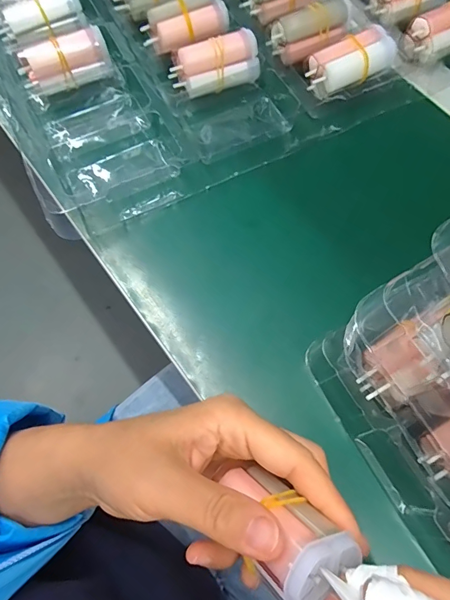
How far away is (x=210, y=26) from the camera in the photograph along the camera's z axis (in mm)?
320

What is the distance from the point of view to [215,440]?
0.184m

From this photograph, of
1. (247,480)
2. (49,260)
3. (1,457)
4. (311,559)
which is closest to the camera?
(311,559)

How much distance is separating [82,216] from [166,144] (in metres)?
0.086

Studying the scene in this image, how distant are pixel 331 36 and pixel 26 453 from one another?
0.372 metres

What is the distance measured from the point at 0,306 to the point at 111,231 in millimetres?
857

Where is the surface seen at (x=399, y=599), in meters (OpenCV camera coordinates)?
(0.053, 0.092, 0.121)

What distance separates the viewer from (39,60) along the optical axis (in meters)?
0.287

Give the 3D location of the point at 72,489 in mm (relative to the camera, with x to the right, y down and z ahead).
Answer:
(-77, 96, 200)

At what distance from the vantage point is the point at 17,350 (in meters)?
0.986

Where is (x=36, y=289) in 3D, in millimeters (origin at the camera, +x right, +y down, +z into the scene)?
(-481, -28, 1008)

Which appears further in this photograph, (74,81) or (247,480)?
(74,81)

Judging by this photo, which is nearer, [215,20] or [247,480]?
[247,480]

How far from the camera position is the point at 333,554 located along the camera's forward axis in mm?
148

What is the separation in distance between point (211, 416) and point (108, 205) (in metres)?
0.169

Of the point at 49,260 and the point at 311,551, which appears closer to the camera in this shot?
the point at 311,551

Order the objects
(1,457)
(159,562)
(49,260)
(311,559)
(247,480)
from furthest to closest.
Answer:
(49,260) → (159,562) → (1,457) → (247,480) → (311,559)

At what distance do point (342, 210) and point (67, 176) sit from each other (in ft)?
0.670

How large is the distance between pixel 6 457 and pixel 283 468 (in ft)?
0.486

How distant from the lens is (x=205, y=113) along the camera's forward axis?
31.6 centimetres

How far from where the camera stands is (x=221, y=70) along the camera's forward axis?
30.6 cm

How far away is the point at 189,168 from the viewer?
295mm

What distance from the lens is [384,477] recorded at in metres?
0.227
